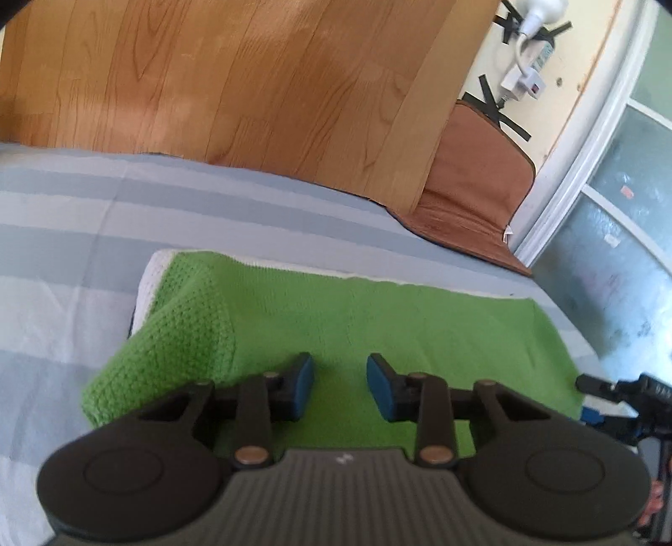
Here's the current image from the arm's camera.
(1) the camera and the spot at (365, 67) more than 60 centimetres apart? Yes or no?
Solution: No
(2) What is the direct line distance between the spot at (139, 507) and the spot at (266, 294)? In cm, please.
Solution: 14.6 centimetres
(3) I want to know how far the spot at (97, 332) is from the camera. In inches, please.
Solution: 5.8 inches
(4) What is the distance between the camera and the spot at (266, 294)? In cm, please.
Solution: 17.9 centimetres
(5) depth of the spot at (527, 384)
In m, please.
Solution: 0.217 metres
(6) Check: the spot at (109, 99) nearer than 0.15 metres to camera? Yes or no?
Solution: No
